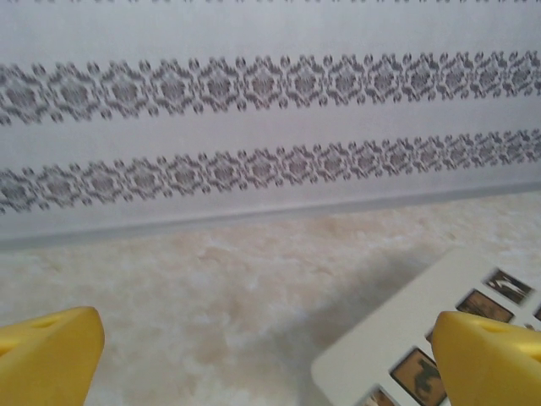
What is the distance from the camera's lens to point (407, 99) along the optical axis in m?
0.509

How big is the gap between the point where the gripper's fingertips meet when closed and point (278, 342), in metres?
0.303

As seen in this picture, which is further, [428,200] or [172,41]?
[428,200]

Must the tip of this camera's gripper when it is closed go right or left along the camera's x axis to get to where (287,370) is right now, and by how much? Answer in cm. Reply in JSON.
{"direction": "right", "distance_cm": 2.3}

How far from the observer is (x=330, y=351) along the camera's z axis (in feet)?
0.913

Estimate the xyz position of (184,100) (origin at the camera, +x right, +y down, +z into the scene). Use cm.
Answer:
(-10.7, -14.1, 44.4)

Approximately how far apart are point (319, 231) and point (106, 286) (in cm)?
31.2

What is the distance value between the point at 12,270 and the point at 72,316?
0.471m

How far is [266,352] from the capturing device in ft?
1.191

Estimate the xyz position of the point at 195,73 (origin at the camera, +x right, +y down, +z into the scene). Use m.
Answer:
(-0.089, -0.171, 0.427)

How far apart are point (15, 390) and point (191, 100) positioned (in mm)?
424

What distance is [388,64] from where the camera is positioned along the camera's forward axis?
47.1cm

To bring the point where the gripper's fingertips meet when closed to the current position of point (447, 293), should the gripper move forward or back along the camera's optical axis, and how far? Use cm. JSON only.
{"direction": "forward", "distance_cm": 23.1}

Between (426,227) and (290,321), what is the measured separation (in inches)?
11.37

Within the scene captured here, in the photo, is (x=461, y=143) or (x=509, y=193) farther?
(x=509, y=193)

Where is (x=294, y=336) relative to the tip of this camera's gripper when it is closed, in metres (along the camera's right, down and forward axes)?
(0.033, 0.114, 0.285)

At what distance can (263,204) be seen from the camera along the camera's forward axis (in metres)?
0.570

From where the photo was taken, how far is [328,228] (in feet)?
1.722

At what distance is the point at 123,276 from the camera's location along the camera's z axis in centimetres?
44.3

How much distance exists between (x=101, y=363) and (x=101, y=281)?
11.6 centimetres

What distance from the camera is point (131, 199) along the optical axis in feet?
1.686

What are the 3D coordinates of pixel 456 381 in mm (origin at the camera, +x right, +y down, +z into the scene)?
(49, 45, 84)

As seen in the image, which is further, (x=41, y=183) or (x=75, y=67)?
(x=41, y=183)

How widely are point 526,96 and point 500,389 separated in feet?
2.150

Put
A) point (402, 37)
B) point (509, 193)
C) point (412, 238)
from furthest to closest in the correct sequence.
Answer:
1. point (509, 193)
2. point (412, 238)
3. point (402, 37)

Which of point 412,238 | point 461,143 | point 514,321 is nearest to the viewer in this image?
point 514,321

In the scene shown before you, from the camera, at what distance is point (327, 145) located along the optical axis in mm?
529
